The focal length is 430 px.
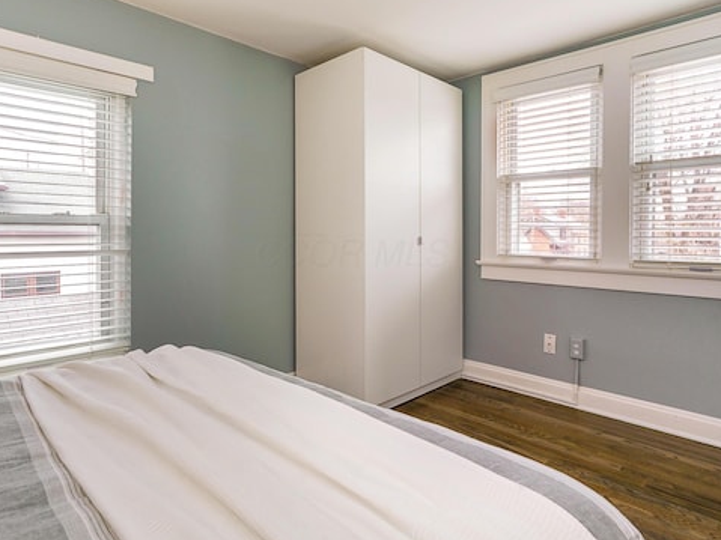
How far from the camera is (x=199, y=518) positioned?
2.50ft

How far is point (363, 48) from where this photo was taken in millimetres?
2547

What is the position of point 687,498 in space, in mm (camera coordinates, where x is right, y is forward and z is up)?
(1428, 1939, -997)

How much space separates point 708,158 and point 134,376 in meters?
2.97

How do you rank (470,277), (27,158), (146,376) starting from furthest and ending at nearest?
(470,277), (27,158), (146,376)

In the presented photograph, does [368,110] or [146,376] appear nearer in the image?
[146,376]

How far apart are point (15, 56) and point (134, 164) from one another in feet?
2.17

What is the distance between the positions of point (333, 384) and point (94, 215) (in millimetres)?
1727

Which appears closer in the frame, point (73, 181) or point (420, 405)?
point (73, 181)

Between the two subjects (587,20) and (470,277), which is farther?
(470,277)

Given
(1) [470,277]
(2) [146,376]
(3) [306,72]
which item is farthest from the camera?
(1) [470,277]

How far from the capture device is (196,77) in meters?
2.48

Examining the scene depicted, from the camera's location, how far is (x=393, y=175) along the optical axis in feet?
9.10

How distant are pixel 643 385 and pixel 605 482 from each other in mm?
881

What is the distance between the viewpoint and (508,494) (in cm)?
83

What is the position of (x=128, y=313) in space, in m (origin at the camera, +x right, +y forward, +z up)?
(-1.27, 2.32, -0.24)

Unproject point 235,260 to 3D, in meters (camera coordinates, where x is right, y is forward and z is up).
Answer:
(-0.81, 2.75, 0.06)

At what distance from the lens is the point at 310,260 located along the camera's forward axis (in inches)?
117

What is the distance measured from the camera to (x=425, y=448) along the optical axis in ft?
3.20

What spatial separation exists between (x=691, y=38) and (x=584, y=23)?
0.56 metres

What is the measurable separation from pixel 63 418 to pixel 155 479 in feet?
1.58

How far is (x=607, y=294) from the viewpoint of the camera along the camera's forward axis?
2780mm

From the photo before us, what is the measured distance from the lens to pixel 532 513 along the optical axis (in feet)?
2.57
